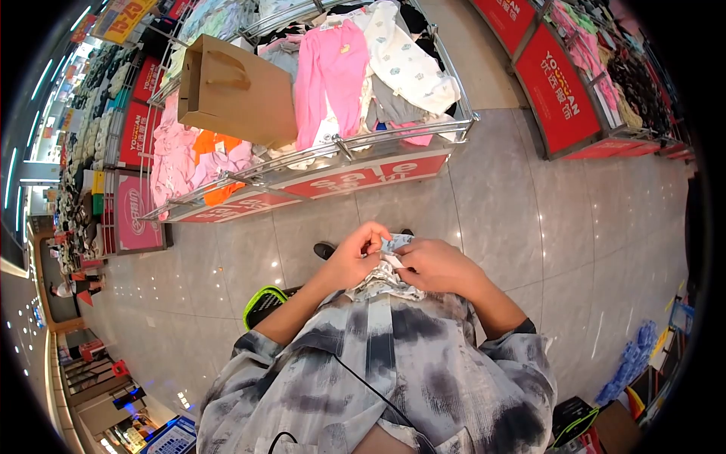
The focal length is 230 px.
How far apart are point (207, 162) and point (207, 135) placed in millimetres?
124

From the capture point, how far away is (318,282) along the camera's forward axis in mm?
347

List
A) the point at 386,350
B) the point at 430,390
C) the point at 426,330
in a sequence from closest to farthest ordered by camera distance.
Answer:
the point at 430,390
the point at 386,350
the point at 426,330

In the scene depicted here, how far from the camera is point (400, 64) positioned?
573 millimetres

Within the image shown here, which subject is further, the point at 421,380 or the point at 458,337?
the point at 458,337

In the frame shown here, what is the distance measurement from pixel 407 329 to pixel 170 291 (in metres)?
2.738

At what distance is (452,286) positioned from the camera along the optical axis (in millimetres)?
303

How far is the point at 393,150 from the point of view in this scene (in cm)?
68.4

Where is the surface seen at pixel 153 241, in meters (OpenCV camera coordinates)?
(-1.801, 0.089, 1.558)

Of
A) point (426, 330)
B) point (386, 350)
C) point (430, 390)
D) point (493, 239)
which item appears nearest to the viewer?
point (430, 390)

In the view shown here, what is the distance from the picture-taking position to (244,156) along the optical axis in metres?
0.742

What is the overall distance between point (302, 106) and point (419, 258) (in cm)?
63.2

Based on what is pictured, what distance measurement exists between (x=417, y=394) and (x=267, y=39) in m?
1.223

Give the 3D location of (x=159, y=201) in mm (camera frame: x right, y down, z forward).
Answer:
(-995, -161, 896)

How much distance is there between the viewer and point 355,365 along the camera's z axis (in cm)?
22.7

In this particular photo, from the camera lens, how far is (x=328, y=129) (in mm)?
668

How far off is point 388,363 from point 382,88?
0.693 metres

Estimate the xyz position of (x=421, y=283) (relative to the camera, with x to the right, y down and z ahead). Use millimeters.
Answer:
(106, 76, 329)

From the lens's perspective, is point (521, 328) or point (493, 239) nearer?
point (521, 328)

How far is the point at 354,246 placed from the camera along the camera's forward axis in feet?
1.133

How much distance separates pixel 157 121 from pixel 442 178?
1763 mm

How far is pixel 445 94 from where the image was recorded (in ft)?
1.731

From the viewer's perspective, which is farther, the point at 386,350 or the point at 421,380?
the point at 386,350
